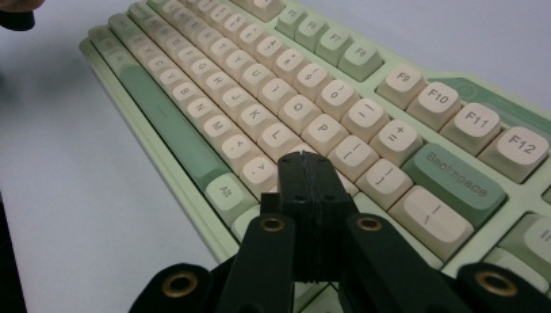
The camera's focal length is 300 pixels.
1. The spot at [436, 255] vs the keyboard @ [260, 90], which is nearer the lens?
the spot at [436, 255]
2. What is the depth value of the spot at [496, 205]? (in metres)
0.113 m
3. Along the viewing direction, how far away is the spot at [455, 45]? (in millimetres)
202 mm
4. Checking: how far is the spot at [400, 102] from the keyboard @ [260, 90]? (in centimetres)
7.5 cm
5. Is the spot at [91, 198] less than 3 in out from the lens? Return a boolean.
false
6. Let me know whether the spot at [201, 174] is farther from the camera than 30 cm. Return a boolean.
false
